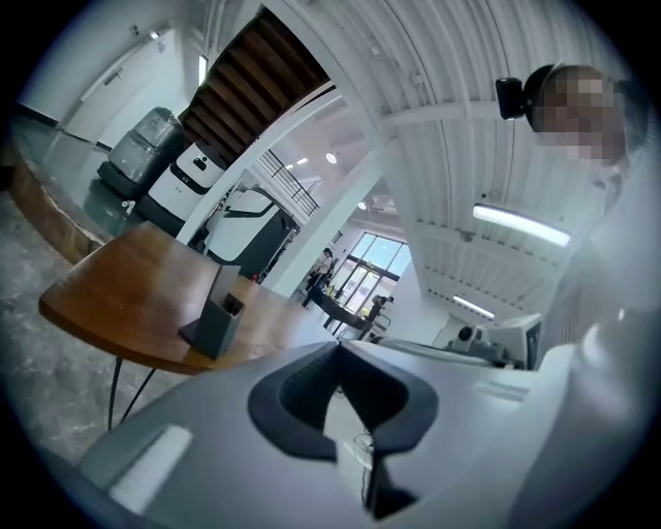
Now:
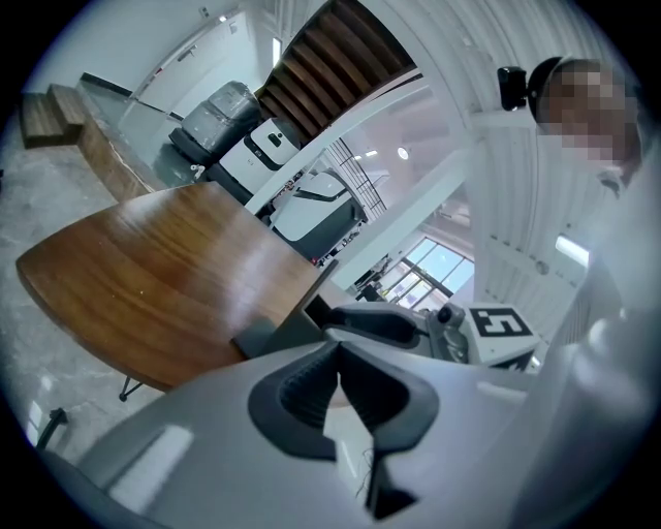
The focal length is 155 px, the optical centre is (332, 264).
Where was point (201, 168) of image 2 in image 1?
[132, 204]
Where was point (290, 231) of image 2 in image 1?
[226, 252]
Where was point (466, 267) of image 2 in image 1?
[405, 251]
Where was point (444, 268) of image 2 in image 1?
[387, 256]
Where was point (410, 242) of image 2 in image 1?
[351, 239]
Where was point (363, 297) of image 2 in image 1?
[310, 300]
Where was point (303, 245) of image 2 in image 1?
[240, 263]
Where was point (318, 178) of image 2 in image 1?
[246, 195]
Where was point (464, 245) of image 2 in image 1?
[399, 232]
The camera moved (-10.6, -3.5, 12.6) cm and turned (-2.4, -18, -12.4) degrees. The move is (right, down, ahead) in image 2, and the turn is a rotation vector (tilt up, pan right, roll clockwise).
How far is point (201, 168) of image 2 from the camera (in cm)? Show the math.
Same point in image 1: (132, 204)
Lens distortion: too large to triangulate
Estimated depth ≈ 104.0 cm
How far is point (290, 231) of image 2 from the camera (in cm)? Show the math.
Same point in image 1: (226, 252)
Lens distortion: too large to triangulate
Estimated depth ≈ 143.5 cm
